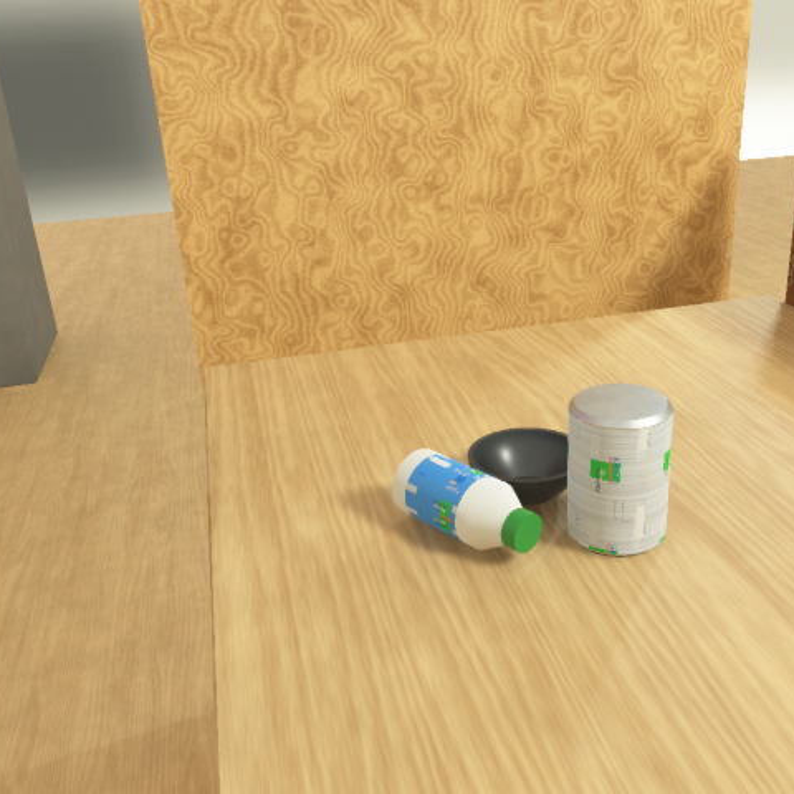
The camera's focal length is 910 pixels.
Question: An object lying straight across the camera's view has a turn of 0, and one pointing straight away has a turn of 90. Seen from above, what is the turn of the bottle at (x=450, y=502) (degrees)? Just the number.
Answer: 49

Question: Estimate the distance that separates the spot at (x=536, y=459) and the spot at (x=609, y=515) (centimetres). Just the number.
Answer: 14

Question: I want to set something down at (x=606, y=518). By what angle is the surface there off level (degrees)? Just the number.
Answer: 90

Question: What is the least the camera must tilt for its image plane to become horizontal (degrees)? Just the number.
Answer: 67

